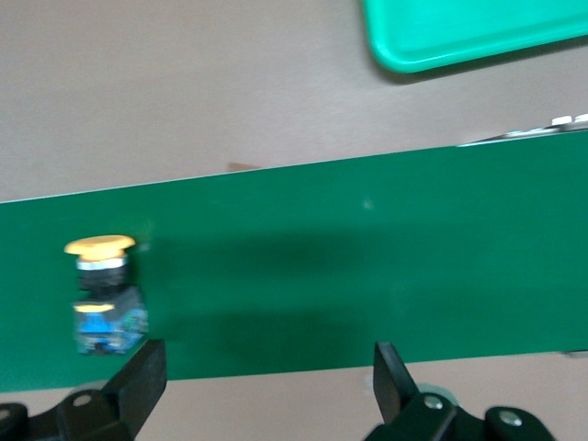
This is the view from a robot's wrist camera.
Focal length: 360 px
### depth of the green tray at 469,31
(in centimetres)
28.5 centimetres

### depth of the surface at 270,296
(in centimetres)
25.4 centimetres

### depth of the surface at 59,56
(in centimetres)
31.5 centimetres

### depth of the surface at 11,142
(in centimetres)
32.8 centimetres

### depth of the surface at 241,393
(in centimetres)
34.4 centimetres

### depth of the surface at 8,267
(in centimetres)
26.6 centimetres

